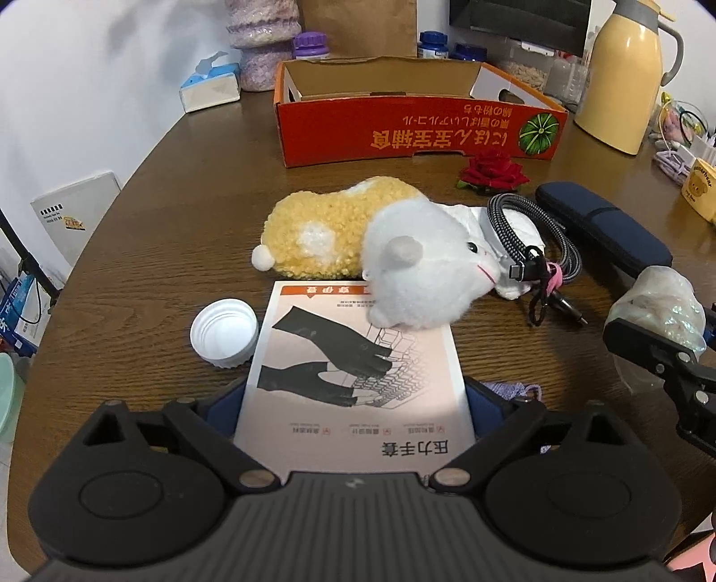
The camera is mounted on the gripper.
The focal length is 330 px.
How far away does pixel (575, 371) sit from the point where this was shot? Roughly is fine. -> It's roughly 175 mm from the lens.
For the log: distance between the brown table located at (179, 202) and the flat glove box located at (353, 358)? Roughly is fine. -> They're about 259 mm apart.
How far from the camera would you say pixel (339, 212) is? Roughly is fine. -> Pixel (339, 212) sits about 181 mm away.
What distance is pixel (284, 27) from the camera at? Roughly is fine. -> I'd say 417 mm.
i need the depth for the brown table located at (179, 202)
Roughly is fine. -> 291 mm from the camera.
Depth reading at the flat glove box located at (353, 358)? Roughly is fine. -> That's 147 mm.
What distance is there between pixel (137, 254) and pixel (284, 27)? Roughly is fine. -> Best guess: 459 mm.
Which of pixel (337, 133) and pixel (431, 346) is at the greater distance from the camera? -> Pixel (337, 133) is farther.
